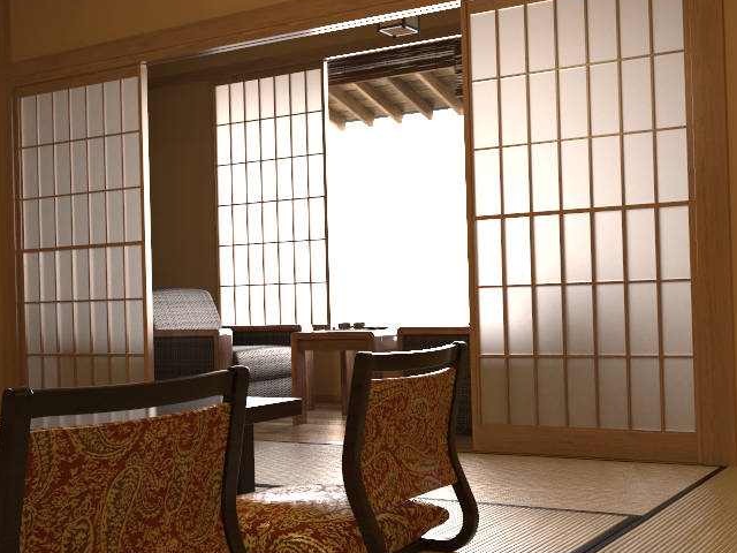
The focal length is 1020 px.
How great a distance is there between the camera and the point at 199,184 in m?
7.44

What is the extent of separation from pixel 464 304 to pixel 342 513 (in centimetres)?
1072

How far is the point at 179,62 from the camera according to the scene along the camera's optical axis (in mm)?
7531

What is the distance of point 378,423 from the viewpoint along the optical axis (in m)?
2.32

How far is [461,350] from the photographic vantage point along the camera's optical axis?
2603mm

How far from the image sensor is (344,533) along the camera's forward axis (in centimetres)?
236

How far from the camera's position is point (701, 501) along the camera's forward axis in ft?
10.3

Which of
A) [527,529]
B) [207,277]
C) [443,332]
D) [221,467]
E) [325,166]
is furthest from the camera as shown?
[207,277]

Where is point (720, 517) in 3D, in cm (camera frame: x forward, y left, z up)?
(290, -102, -70)

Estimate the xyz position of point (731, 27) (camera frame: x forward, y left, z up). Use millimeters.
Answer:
(3764, -1358, 932)

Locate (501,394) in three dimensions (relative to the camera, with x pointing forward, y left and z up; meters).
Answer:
(6.62, -0.87, -0.77)

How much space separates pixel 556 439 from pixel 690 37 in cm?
167

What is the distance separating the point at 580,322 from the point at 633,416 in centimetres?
73

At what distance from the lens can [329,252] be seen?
682 centimetres

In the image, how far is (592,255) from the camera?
4080 millimetres

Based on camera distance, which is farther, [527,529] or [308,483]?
[308,483]

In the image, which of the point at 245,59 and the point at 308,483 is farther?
the point at 245,59

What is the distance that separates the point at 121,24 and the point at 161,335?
1701mm

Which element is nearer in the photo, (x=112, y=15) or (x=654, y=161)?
(x=654, y=161)

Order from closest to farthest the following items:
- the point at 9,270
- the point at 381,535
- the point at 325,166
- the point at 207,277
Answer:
the point at 381,535, the point at 9,270, the point at 325,166, the point at 207,277

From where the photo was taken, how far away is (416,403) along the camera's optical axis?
95.1 inches

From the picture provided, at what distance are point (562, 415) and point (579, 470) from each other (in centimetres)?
274

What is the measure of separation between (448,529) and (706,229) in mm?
1652
